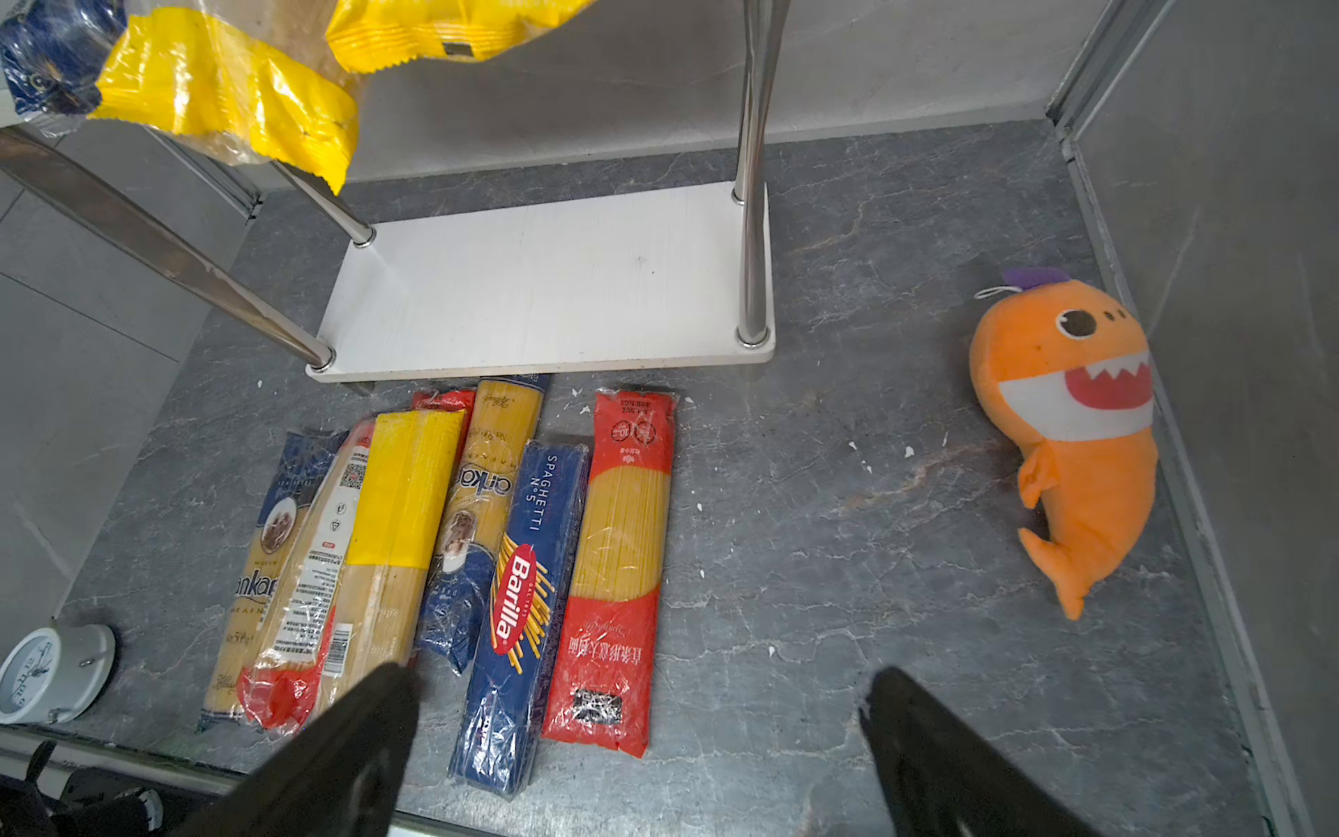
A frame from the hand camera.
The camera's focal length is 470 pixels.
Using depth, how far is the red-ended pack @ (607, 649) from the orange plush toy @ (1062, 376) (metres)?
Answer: Roughly 0.393 m.
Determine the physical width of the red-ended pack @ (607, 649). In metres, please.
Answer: Roughly 0.075 m.
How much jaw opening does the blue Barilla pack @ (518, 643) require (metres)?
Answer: Roughly 0.061 m.
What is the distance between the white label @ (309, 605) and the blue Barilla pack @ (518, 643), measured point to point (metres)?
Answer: Roughly 0.215 m.
